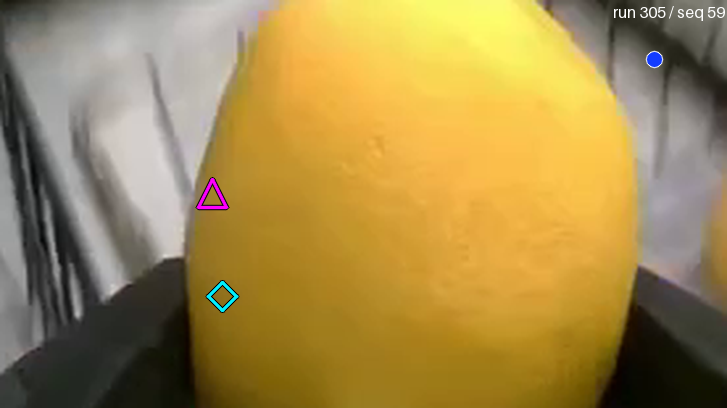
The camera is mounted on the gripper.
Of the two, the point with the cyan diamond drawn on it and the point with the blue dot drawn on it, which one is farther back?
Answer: point with the blue dot drawn on it
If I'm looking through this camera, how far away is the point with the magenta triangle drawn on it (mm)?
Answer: 89
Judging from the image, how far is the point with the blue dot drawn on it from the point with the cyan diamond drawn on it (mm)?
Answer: 418
